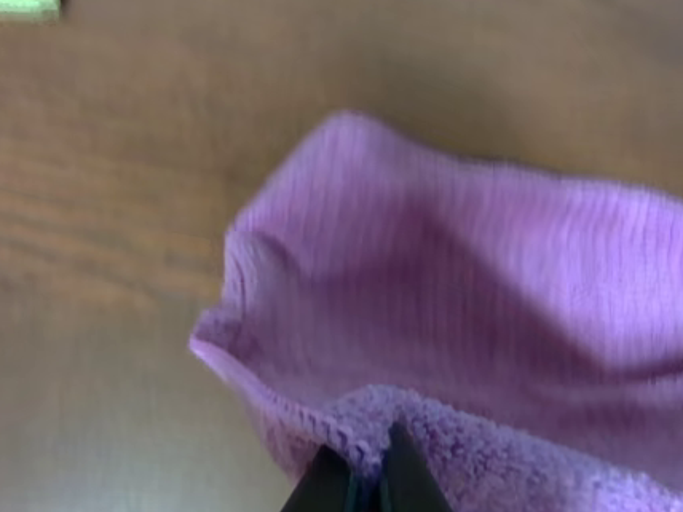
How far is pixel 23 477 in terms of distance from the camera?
21.7 centimetres

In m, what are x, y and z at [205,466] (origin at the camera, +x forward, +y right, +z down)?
(0.226, -0.059, 0.092)

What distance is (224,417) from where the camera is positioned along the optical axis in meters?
0.233

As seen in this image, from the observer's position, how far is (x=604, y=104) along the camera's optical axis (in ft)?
1.005

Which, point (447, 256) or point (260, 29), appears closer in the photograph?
point (447, 256)

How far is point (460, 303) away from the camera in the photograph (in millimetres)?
249

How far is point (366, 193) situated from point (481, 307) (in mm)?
79

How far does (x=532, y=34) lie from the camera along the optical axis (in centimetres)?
31.4

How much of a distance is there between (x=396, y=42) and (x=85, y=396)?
24.4 centimetres

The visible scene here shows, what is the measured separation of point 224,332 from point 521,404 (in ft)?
0.455

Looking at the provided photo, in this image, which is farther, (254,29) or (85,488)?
(254,29)

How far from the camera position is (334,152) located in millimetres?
249

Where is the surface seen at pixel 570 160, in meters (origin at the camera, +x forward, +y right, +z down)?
(0.292, 0.132, -0.055)

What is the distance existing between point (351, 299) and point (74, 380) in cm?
12.7

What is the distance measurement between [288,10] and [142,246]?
156 mm

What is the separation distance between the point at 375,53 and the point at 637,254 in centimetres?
18.2

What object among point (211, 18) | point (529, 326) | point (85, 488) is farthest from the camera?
point (211, 18)

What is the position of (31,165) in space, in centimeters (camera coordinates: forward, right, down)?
(25.4, -14.8, -4.3)

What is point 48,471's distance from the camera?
21.9 centimetres

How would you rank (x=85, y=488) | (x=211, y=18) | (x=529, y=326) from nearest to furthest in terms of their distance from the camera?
(x=85, y=488)
(x=529, y=326)
(x=211, y=18)

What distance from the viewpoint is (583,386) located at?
0.809 ft

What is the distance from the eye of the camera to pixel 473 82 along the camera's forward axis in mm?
299

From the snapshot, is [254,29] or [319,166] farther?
[254,29]
